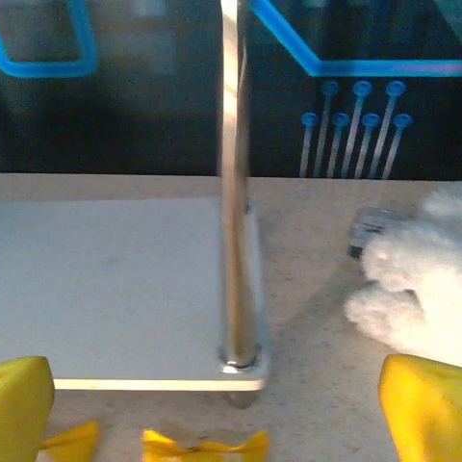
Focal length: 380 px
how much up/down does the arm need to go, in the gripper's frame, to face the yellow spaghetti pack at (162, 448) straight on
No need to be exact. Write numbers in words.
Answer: eighteen centimetres down
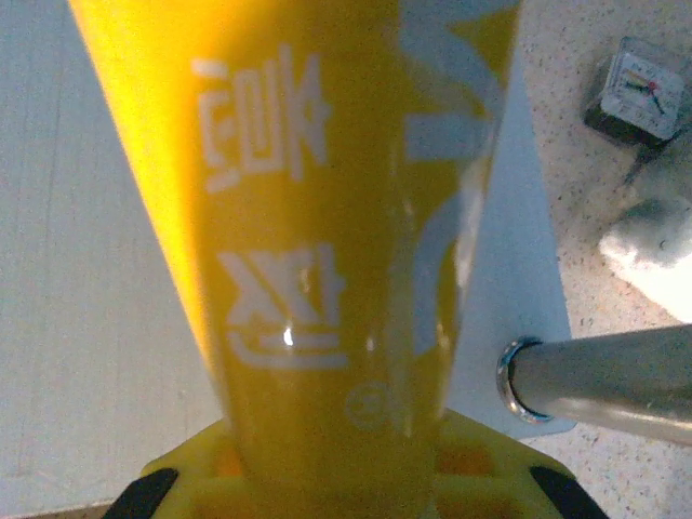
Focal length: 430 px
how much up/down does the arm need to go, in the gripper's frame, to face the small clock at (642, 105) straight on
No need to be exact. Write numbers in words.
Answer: four centimetres up
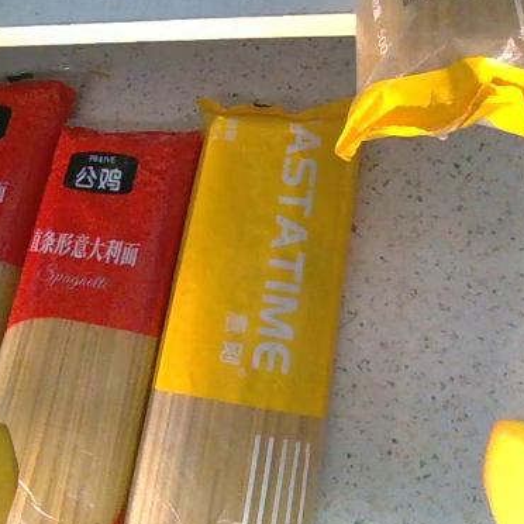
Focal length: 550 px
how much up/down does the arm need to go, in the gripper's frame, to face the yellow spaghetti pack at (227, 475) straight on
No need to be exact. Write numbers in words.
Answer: eleven centimetres down
